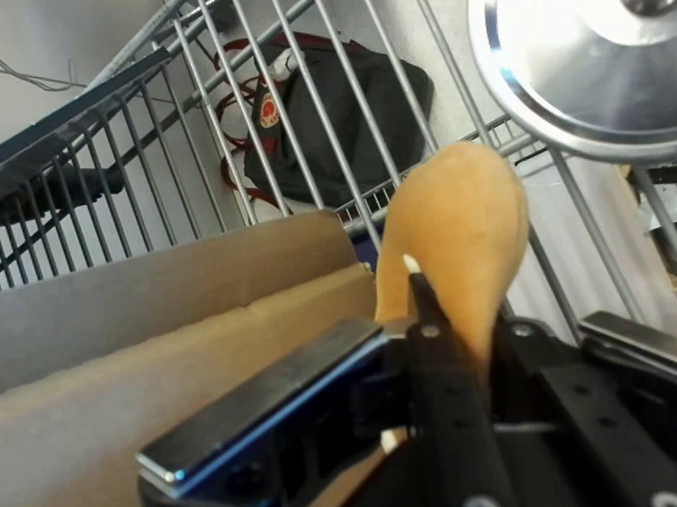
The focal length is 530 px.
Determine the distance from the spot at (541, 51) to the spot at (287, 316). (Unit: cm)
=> Roughly 12.3 centimetres.
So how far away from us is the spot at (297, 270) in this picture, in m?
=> Roughly 0.208 metres.
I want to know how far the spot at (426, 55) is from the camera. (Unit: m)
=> Roughly 0.920 metres.
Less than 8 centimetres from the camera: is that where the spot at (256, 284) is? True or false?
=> False.
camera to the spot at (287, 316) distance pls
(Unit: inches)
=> Roughly 7.8 inches.
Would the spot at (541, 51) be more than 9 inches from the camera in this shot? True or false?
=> False.
